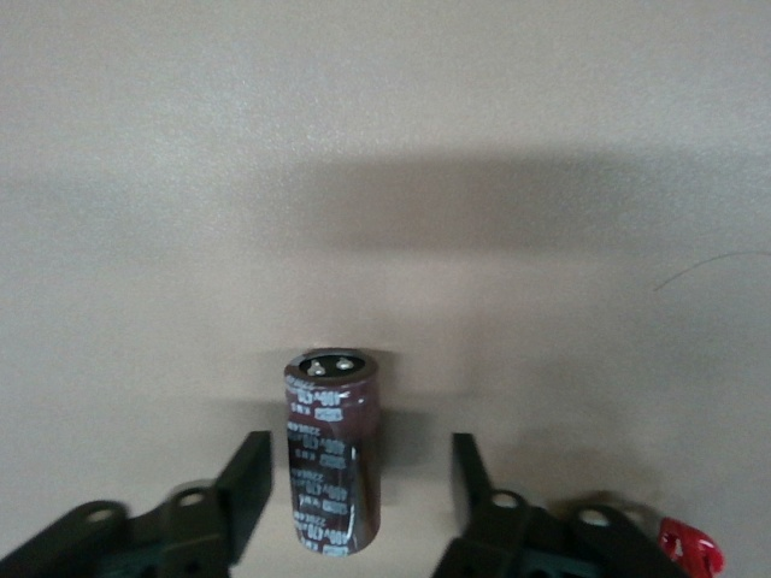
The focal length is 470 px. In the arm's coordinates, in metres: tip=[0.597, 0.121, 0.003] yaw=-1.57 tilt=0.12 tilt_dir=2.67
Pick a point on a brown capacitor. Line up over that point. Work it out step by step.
Brown capacitor: at (331, 453)
Going straight down, the gripper lands at: (360, 470)
Error right in the picture ~ -0.006 m
Error up in the picture ~ 0.017 m
Picture right, in the arm's axes = (cos(yaw), sin(yaw)) = (cos(-1.57), sin(-1.57)) = (0.001, -1.000)
Picture up, in the arm's axes = (-sin(yaw), cos(yaw)) = (1.000, 0.001)
Move = error right * picture right + error up * picture up = -0.006 * (0.001, -1.000) + 0.017 * (1.000, 0.001) = (0.017, 0.006) m
Goal = tip + move = (0.597, 0.121) + (0.017, 0.006) = (0.614, 0.127) m
Distance to move = sqrt(0.017**2 + 0.006**2) = 0.018 m
Lined up already (within 0.02 m)? 0.018 < 0.02, so yes
